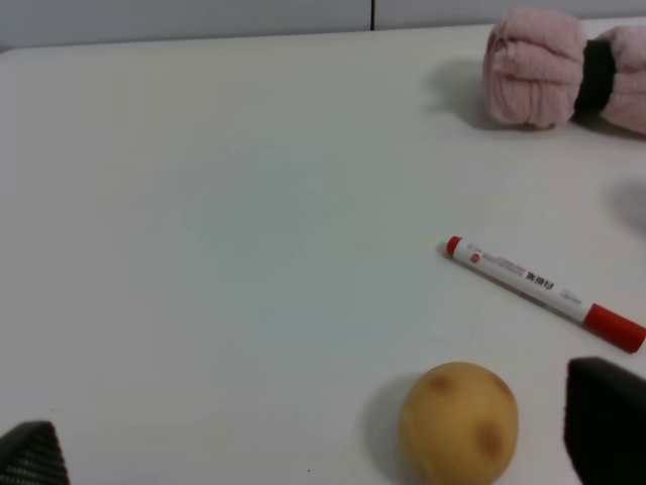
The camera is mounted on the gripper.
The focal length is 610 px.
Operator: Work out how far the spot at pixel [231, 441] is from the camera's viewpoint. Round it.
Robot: 38 cm
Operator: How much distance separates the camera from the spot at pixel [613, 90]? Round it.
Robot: 54 cm
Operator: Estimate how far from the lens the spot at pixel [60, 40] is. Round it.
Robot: 69 cm
